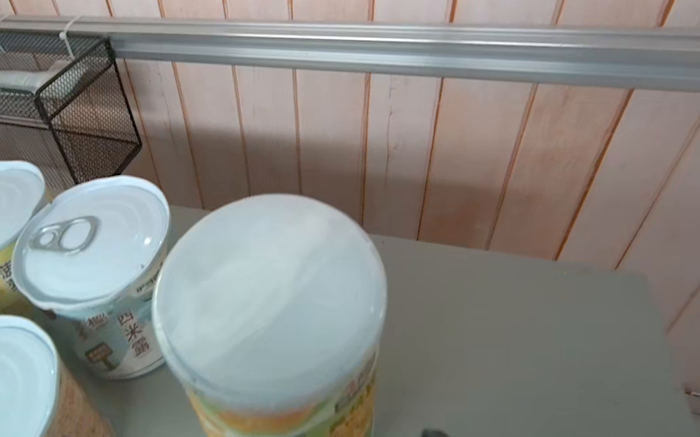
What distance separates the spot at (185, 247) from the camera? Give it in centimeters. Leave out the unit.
15.2
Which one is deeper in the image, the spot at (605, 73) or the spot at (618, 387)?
spot at (605, 73)
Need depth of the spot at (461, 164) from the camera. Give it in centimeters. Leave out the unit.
50.0
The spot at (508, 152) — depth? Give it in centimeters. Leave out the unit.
48.1
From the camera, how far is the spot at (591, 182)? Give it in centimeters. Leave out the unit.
48.6
